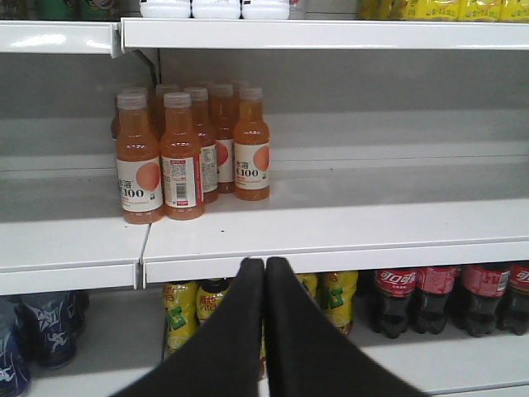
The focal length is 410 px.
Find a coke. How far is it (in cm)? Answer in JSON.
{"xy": [393, 283], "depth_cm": 78.6}
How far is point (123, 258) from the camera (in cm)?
55.4
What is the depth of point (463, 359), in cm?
79.0
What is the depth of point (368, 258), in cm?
59.2
